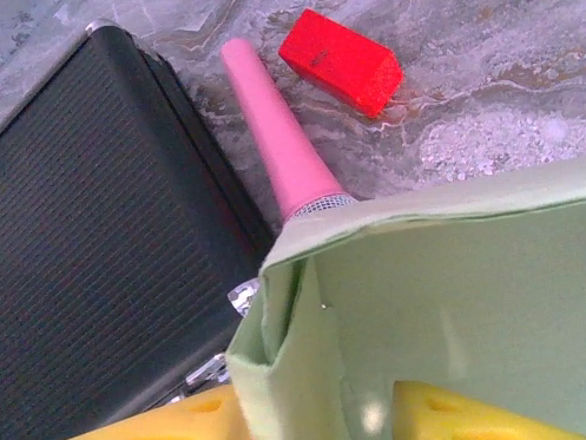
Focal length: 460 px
### what depth is the surface at 44,315 at
Tell me briefly.
254 mm from the camera.

### Please report the distance between the lens and the surface at 531,65. Tell me briefly.
Somewhere near 227 mm.

### Checking: how far is the pink microphone seen at 280,139 from my camera right now? Answer in a sentence.
Its depth is about 249 mm.

### please estimate depth for the red block seen at 337,58
Answer in a sentence.
It's 242 mm away.

### How far does the surface at 58,422 lie from the point of view of this shot? Answer in a sentence.
It's 239 mm away.

### Can you measure the surface at 44,315 to the red block seen at 337,58? Tell me briefly.
Roughly 209 mm in a straight line.

